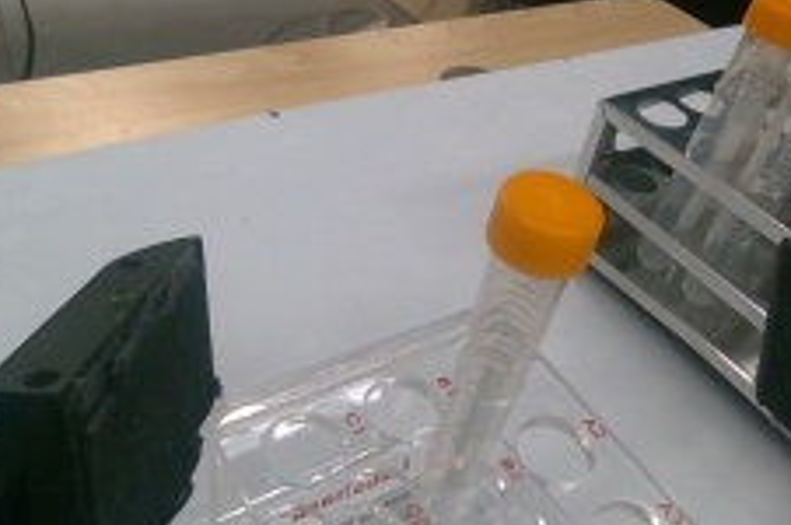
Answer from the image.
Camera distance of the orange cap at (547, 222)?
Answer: About 5.5 in.
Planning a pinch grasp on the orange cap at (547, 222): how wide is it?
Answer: Maybe 0.8 in.
